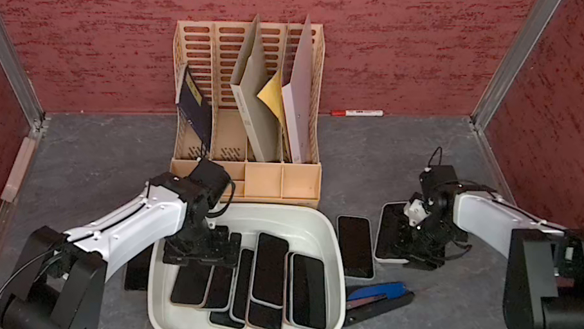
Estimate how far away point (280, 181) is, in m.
1.015
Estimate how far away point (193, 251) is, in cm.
79.4
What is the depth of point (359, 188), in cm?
109.8
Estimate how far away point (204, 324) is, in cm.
88.0
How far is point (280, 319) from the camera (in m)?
0.876
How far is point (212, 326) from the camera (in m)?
0.879
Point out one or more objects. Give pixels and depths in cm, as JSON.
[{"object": "beige plastic file organizer", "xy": [250, 178], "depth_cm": 104.3}]
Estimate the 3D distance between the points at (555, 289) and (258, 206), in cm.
56.2
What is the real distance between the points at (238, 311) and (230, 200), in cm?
22.2
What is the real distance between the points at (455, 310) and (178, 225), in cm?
60.6
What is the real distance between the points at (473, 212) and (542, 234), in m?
0.144
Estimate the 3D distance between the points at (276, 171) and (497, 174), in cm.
60.3
